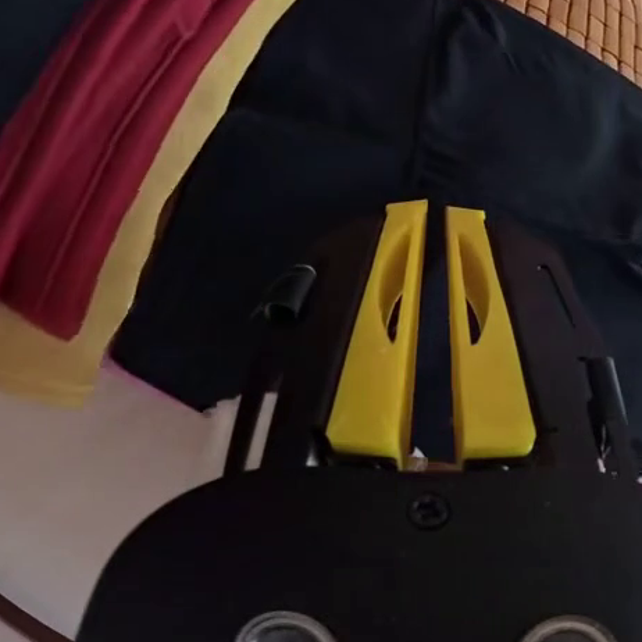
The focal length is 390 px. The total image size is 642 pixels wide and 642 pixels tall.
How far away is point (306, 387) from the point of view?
0.258 feet

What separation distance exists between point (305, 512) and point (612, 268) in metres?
0.261

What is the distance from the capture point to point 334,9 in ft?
0.701

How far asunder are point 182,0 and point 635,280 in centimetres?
31.1

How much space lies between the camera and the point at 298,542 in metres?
0.056

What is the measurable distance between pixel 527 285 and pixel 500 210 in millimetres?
160

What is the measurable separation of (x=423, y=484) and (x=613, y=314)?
242 millimetres

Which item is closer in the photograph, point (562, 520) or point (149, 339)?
point (562, 520)

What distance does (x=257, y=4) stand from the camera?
6.06 inches

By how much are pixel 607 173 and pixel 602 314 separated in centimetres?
10.9

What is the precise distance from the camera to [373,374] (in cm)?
7.8

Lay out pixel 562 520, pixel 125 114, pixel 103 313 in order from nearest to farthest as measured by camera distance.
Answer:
pixel 562 520
pixel 125 114
pixel 103 313

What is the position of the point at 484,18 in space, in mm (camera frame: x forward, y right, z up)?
(216, 113, 227)

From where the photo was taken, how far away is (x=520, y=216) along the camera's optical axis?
8.53 inches

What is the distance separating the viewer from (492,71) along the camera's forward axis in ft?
0.708

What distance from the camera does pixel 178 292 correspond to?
213 mm

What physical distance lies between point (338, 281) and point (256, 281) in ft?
0.420

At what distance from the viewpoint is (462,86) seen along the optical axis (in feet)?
0.709

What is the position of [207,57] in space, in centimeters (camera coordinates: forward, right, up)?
(15.1, -5.9, 11.1)

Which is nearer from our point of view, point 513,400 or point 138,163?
point 513,400

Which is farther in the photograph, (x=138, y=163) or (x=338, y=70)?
(x=338, y=70)

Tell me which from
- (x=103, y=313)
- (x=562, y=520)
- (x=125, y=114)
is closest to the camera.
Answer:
(x=562, y=520)

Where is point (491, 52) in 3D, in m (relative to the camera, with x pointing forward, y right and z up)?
(0.216, 0.116, 0.192)
